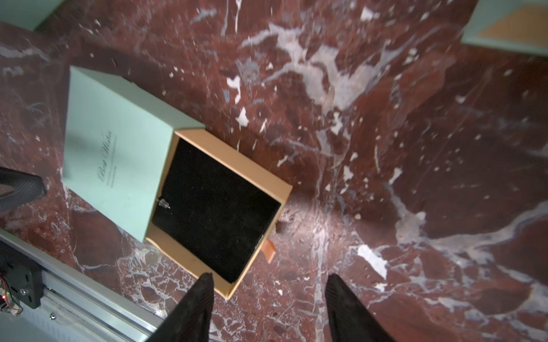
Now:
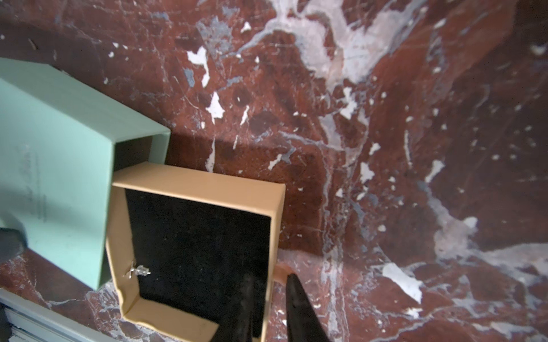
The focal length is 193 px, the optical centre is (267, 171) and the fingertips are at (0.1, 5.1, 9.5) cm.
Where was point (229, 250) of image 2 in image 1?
[236, 214]
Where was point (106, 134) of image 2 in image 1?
[169, 123]
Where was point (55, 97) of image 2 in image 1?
[131, 96]
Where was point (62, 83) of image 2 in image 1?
[134, 89]
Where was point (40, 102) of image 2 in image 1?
[122, 98]
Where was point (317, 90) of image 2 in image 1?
[315, 112]
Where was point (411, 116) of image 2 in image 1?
[379, 136]
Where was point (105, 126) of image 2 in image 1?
[167, 119]
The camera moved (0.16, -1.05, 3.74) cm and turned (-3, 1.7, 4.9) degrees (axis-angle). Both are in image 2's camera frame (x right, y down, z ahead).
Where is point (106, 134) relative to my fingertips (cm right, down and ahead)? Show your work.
Same point in image 1: (169, 123)
Lens distortion: small
With the camera's turn undone = (169, 123) rotated by (3, -1.7, -4.9) degrees = (156, 120)
Disparity in x = 156 - 106 = 50 px
Pixels from centre = 156 - 267 = -111 px
Depth = (focal length * move right - pixels from centre * move ahead) / disparity = (193 * 0.16 - (-111) * 3.74) / 50 = (30.88 - (-415.14)) / 50 = 446.02 / 50 = 8.9 cm
Right of the camera = (x - centre x) * depth / focal length = (106 - 267) * 8.9 / 193 = -7.4 cm
Down from the camera = (y - centre y) * depth / focal length = (134 - 171) * 8.9 / 193 = -1.7 cm
Offset = (right, down, depth) - fingertips = (-7.4, -1.7, 8.9) - (0.1, 5.1, 9.5) = (-7.5, -6.8, -0.6) cm
Is that point where the fingertips would close? no
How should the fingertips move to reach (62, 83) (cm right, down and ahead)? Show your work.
Same point in image 1: (134, 89)
Lens distortion: small
With the camera's turn undone = (134, 89) rotated by (3, -1.7, -4.9) degrees = (115, 87)
Disparity in x = 115 - 62 = 53 px
Pixels from centre = 115 - 267 = -152 px
Depth = (focal length * move right - pixels from centre * move ahead) / disparity = (193 * 0.16 - (-152) * 3.74) / 53 = (30.88 - (-568.48)) / 53 = 599.36 / 53 = 11.3 cm
Right of the camera ~ -12.1 cm
Down from the camera ~ -4.9 cm
Offset = (right, down, depth) - fingertips = (-12.1, -4.9, 11.3) - (0.1, 5.1, 9.5) = (-12.2, -10.0, 1.8) cm
Is that point where the fingertips would close? no
